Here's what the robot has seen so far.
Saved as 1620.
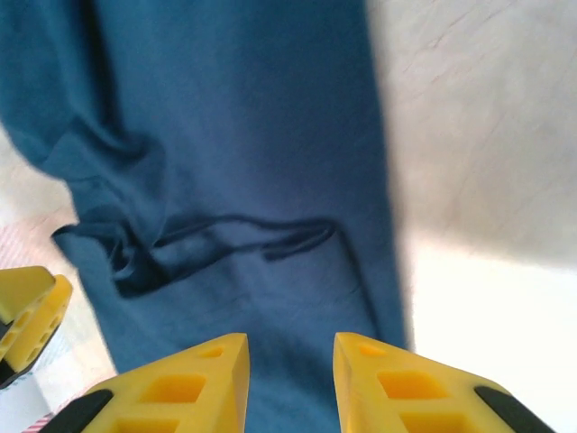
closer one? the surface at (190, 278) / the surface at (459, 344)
the surface at (459, 344)
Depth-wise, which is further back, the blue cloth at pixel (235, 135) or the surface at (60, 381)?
the surface at (60, 381)
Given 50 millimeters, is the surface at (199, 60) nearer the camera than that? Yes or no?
no
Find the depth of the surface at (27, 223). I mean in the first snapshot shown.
317 millimeters
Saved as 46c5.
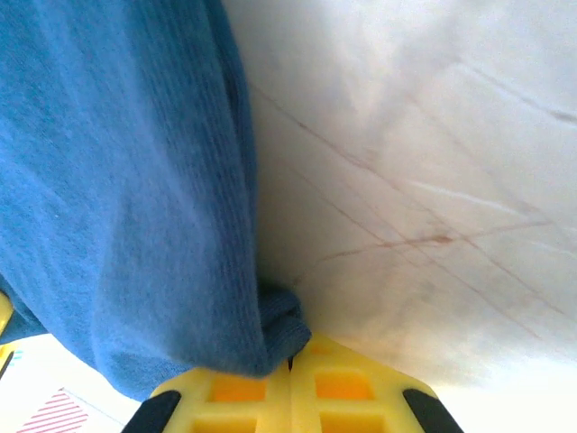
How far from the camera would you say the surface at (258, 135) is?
62 millimeters
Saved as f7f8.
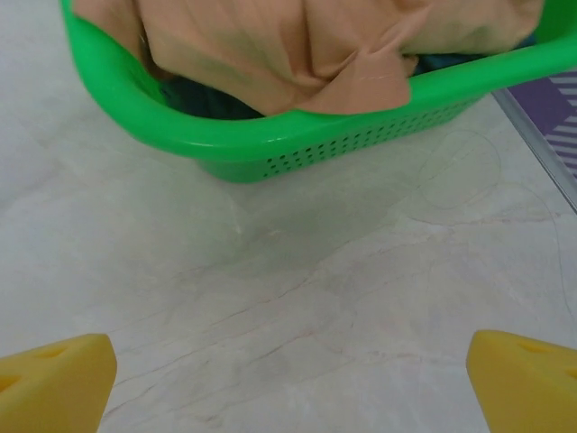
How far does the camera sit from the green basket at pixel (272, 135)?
128 millimeters
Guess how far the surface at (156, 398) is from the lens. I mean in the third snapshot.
177 millimeters
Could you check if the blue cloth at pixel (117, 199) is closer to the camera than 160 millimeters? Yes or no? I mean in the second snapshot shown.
yes
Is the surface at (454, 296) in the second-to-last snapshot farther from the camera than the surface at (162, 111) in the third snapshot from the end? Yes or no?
no
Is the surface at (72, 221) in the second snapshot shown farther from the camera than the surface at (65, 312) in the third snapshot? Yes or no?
no
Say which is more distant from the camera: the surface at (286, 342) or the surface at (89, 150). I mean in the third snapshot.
the surface at (89, 150)
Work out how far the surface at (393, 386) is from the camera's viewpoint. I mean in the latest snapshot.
186 millimeters
